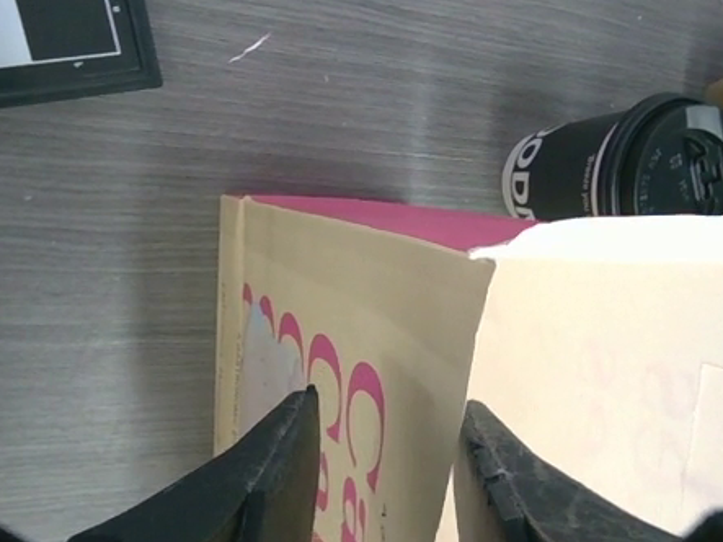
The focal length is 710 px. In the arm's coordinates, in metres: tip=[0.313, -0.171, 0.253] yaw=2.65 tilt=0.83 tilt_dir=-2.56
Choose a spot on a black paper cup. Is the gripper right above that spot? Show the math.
Black paper cup: pixel (656, 157)
Where the gripper would land: (382, 408)
Gap right in the image ~ 0.198 m
Gap up in the image ~ 0.064 m
Image right, in the arm's axes = (cos(yaw), sin(yaw)) = (cos(2.65), sin(2.65)) = (-0.882, 0.472)
Image up, in the arm's axes = (-sin(yaw), cos(yaw)) = (-0.472, -0.882)
Move = gap right * image right + gap up * image up = 0.198 * (-0.882, 0.472) + 0.064 * (-0.472, -0.882) = (-0.205, 0.037) m
Target = tip + move = (0.313, -0.171) + (-0.205, 0.037) = (0.108, -0.134) m
Distance to move = sqrt((-0.205)**2 + 0.037**2) = 0.208 m
Lined up (within 0.02 m)? 0.208 >= 0.02, so no
